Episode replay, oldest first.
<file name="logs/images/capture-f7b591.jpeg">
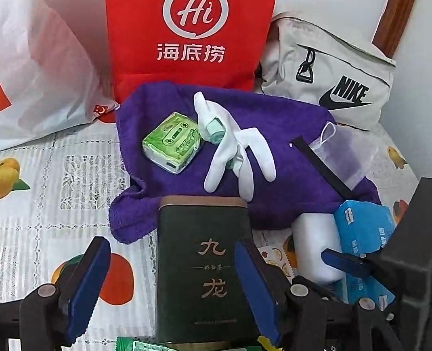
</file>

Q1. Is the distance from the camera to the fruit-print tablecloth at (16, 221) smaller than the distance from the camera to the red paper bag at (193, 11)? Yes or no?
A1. yes

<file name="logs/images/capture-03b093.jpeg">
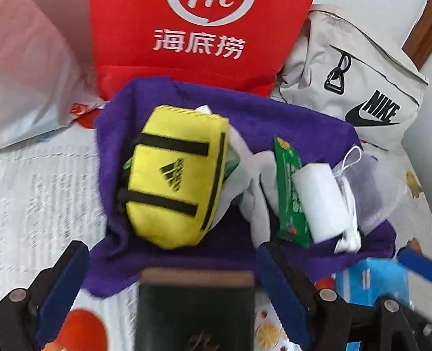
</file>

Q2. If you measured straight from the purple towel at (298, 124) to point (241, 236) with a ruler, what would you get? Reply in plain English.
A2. The straight-line distance between the purple towel at (298, 124) and point (241, 236) is 7.3 inches.

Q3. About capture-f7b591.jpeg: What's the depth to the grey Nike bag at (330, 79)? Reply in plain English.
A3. The grey Nike bag at (330, 79) appears at a camera distance of 15.5 inches.

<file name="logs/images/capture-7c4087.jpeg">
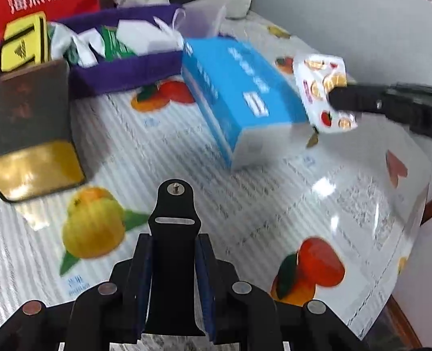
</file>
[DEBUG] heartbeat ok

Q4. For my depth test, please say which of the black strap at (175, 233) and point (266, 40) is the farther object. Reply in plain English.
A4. From the camera's viewpoint, the farther of the black strap at (175, 233) and point (266, 40) is point (266, 40).

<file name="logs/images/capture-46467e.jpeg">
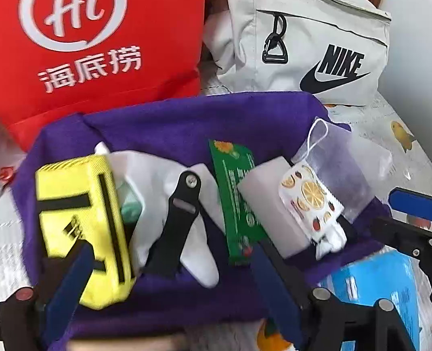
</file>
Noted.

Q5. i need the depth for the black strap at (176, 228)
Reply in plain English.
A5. The black strap at (176, 228) has a depth from the camera of 7.4 inches.

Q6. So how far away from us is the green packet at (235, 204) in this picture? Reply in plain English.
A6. The estimated depth of the green packet at (235, 204) from the camera is 8.6 inches.

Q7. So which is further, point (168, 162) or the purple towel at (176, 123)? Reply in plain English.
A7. Of point (168, 162) and the purple towel at (176, 123), the one sitting further away is the purple towel at (176, 123).

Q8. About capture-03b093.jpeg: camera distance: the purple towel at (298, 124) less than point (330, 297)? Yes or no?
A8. no

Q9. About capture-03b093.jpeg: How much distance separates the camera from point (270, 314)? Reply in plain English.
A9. Point (270, 314) appears at a camera distance of 8.1 inches.

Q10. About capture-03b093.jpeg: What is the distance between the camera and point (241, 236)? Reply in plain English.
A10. From the look of it, point (241, 236) is 9.0 inches from the camera.

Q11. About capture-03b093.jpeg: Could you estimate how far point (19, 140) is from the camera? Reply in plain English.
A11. Point (19, 140) sits 7.6 inches from the camera.

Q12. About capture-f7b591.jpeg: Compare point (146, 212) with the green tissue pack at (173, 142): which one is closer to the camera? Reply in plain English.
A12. Point (146, 212) and the green tissue pack at (173, 142) differ in depth, and the closer of them is point (146, 212).

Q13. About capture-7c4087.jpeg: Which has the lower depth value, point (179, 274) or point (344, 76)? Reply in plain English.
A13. From the camera's viewpoint, the closer of point (179, 274) and point (344, 76) is point (179, 274).

